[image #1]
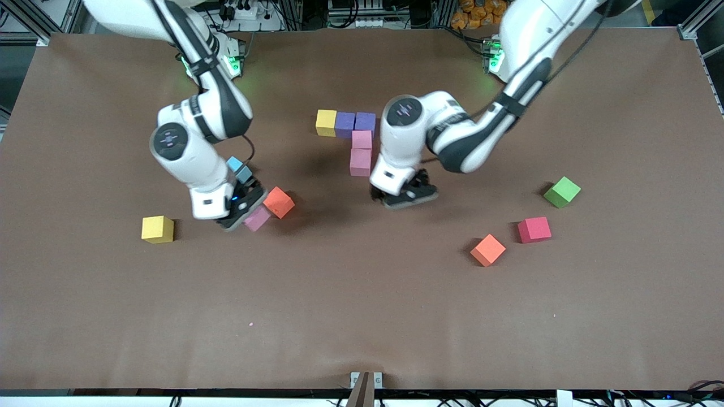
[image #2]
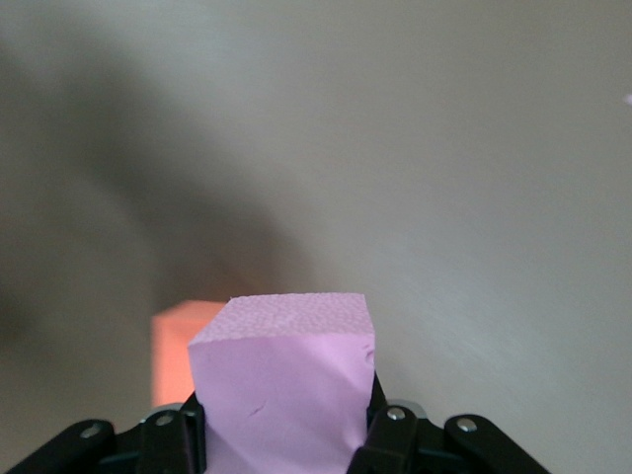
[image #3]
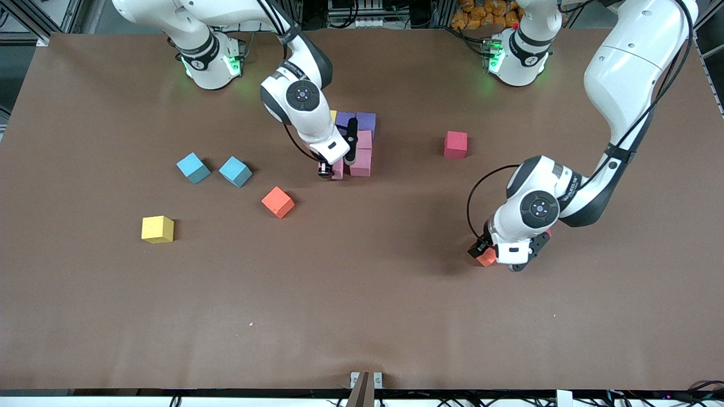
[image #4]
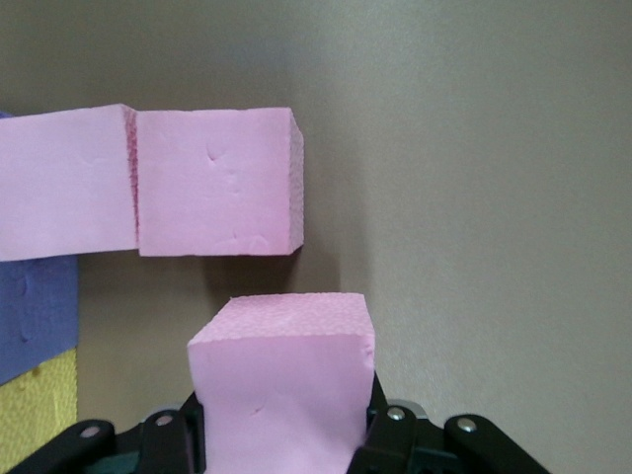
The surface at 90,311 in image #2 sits 11.3 inches from the camera.
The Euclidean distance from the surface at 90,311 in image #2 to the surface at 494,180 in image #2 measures 12.6 inches.
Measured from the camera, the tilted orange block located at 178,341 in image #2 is 9.1 inches away.
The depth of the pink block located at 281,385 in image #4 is 4.8 inches.
